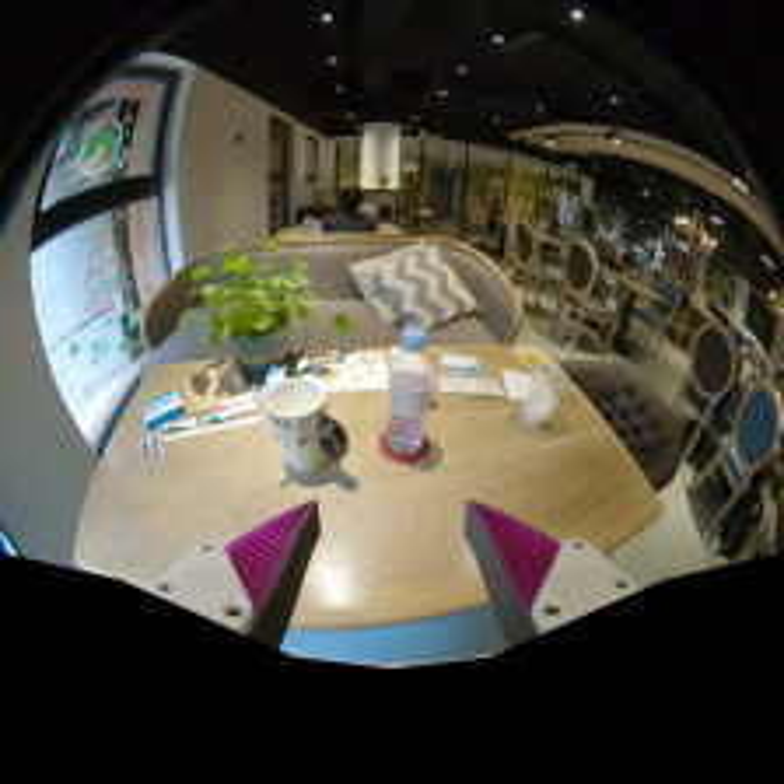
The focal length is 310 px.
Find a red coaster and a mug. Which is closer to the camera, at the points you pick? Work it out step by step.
Red coaster: at (421, 449), depth ≈ 52.4 cm
Mug: at (309, 439), depth ≈ 42.2 cm
Comparison: 42.2 < 52.4
Closer to the camera: mug
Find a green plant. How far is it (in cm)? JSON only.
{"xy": [260, 299], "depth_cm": 54.1}
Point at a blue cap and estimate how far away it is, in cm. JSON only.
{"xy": [414, 337], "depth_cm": 40.4}
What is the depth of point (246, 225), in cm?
242.9
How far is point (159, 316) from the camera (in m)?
1.12
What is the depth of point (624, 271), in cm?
250.4
